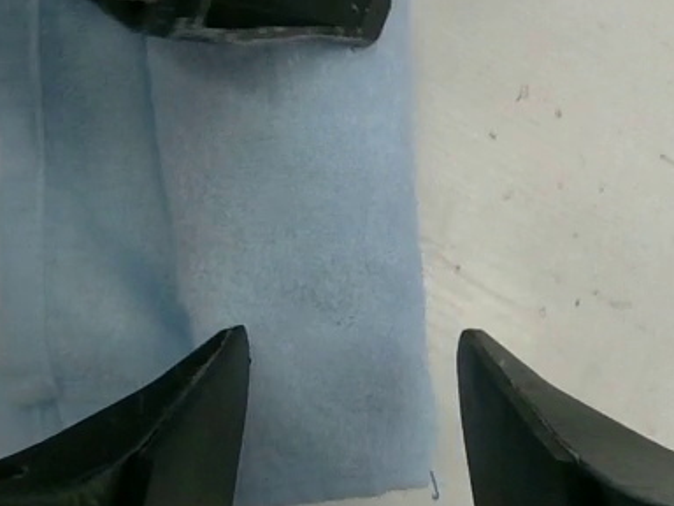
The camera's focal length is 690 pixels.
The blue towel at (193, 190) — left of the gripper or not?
yes
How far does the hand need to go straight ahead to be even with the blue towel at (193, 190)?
4.1 cm
